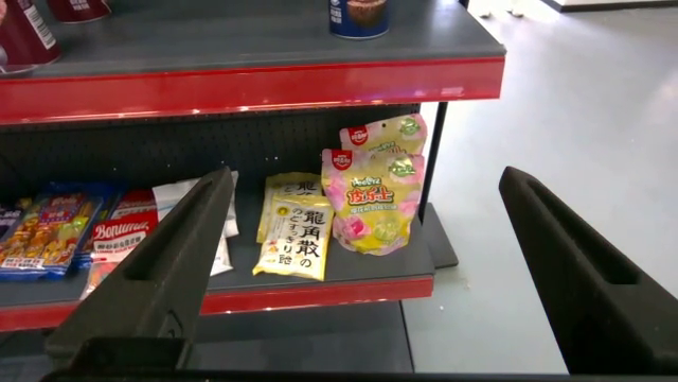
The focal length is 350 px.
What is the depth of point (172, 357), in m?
0.060
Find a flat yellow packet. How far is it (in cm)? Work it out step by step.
Pixel: (297, 227)
Edge pixels: (267, 232), (327, 240)
Size in the image = sqrt((327 - 267)^2 + (240 - 232)^2) = 61 px
Real size: about 11.7 cm
Distance = focal length * real size / size in the image = 350 * 11.7 / 61 = 67.1 cm
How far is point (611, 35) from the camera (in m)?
2.363
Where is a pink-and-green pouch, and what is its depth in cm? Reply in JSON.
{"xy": [376, 191], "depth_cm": 59.2}
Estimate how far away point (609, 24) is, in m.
2.470
